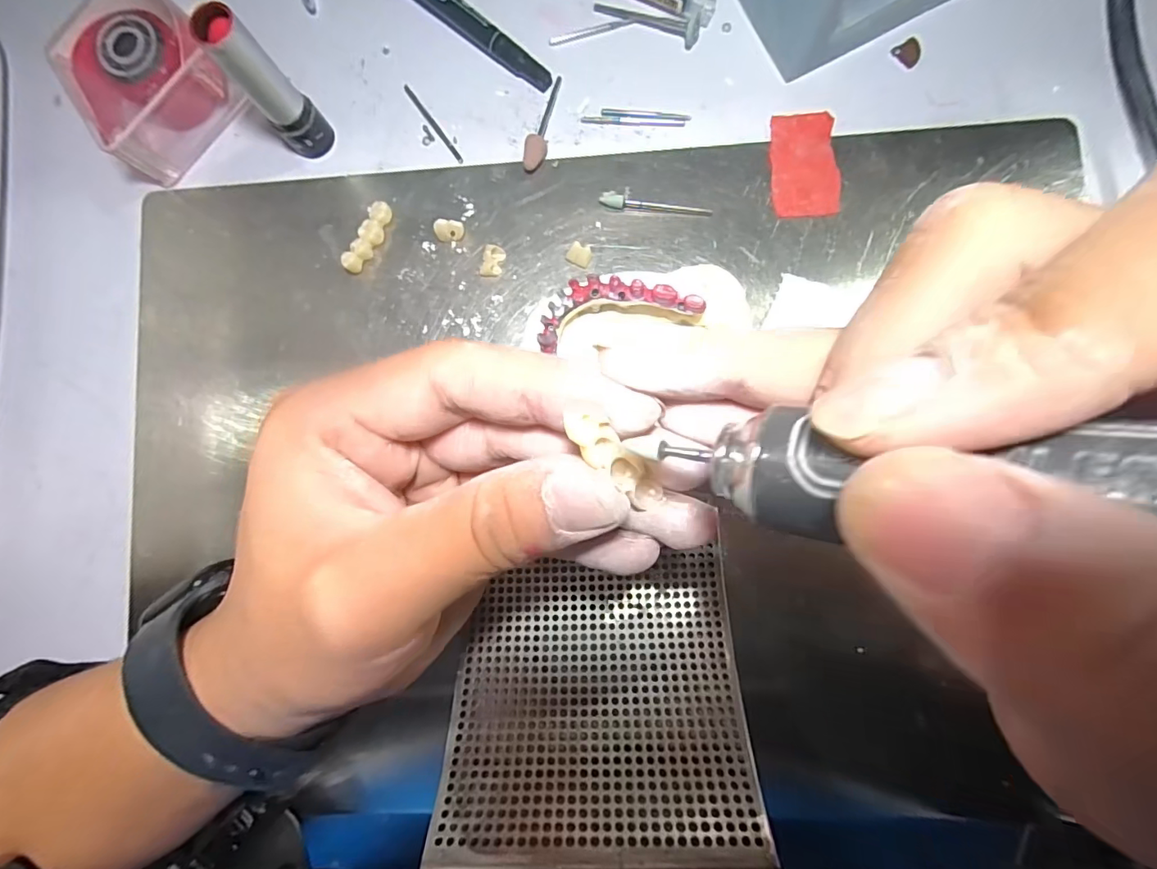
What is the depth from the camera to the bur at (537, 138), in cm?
21.5
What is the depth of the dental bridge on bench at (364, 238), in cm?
21.6
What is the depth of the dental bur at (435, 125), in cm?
22.2
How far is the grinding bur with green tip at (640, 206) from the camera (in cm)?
21.1
